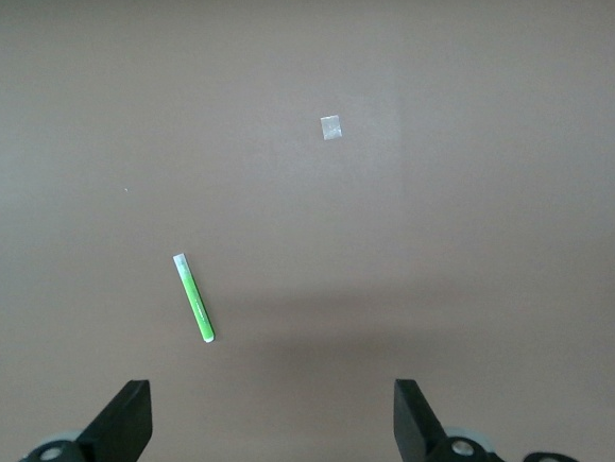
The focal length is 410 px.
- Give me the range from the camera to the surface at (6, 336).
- Maybe 60.6 cm.
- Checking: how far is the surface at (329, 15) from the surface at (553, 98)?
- Around 30.7 cm, point to point.
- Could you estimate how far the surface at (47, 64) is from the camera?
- About 56.8 cm from the camera.
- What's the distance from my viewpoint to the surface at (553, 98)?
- I'd estimate 52.7 cm.
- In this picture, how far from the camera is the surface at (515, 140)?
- I'd say 53.5 cm.
